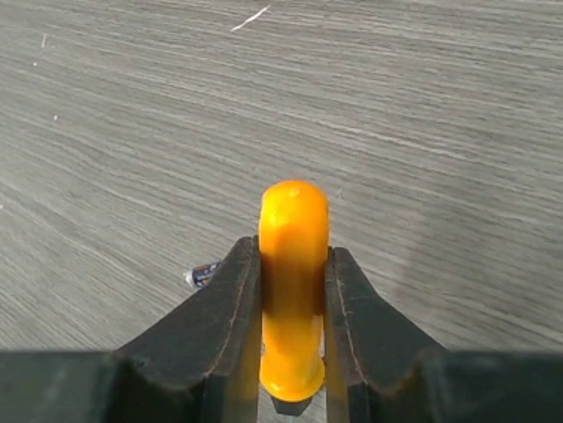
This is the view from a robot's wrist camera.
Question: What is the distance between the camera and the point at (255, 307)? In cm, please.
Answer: 10.7

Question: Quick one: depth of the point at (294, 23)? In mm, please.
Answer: 284

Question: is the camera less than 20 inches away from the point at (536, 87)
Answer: Yes

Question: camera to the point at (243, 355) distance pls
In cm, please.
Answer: 8.6

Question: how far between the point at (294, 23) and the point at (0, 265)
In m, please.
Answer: 0.248

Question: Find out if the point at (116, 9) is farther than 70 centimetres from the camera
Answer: No

